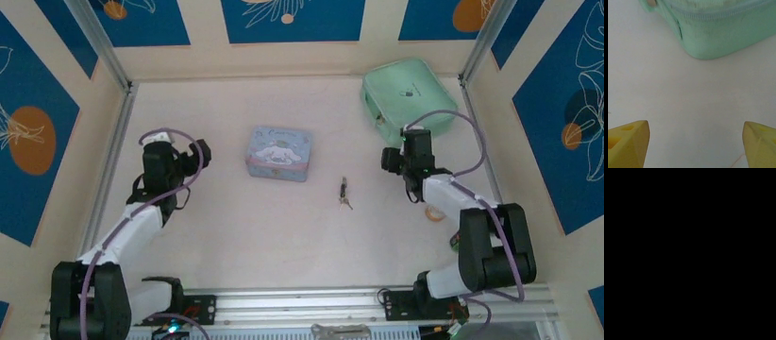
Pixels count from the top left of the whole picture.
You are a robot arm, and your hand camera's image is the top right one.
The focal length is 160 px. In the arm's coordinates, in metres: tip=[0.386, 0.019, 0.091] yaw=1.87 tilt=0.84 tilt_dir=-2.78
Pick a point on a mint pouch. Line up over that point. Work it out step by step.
Mint pouch: pixel (734, 14)
Spot straight below the gripper: (700, 130)
Offset right in the image ≈ 0.030 m
Offset up in the image ≈ 0.083 m
Image right, in the arm's axes = (cos(yaw), sin(yaw)) = (cos(1.87), sin(1.87)) = (-0.295, 0.956)
Image up, in the arm's axes = (-sin(yaw), cos(yaw)) = (-0.956, -0.295)
Move = offset right × image right + offset up × image up = 0.030 × (-0.295, 0.956) + 0.083 × (-0.956, -0.295) = (-0.088, 0.004) m
New position = tip + move = (0.386, 0.019) + (-0.088, 0.004) = (0.298, 0.023) m
Length of the move = √((-0.088)² + 0.004²) = 0.088 m
Lined up before moving (within 0.02 m)? 0.088 ≥ 0.02, so no
